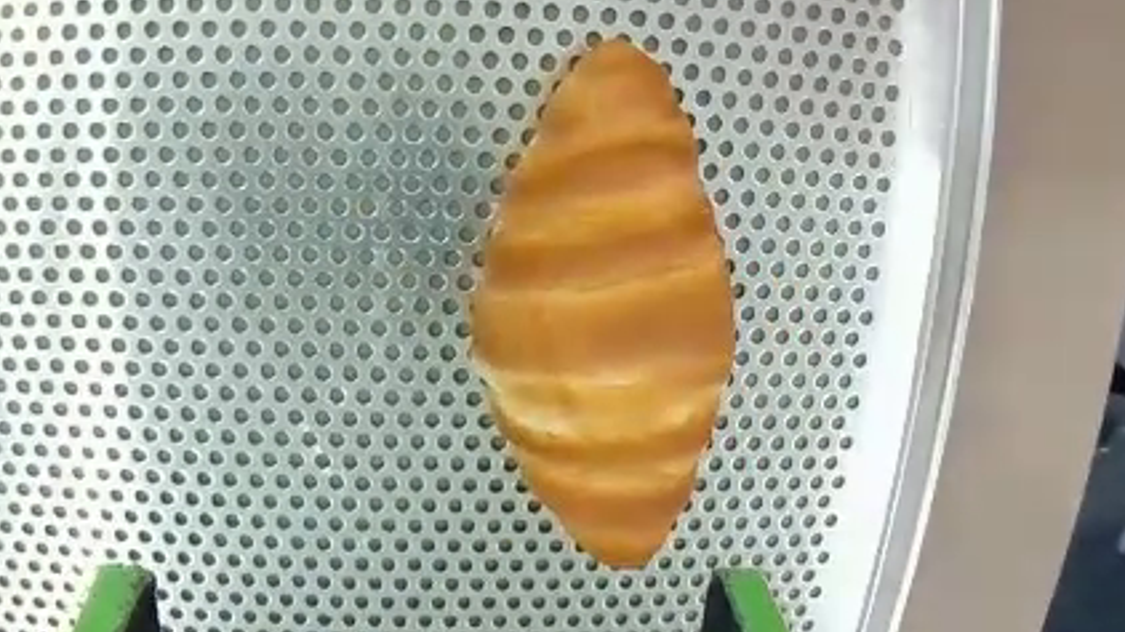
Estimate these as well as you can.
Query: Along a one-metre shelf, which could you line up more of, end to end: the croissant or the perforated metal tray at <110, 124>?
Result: the croissant
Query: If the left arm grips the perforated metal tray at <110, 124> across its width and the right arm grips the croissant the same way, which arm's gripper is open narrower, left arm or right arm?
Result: right arm
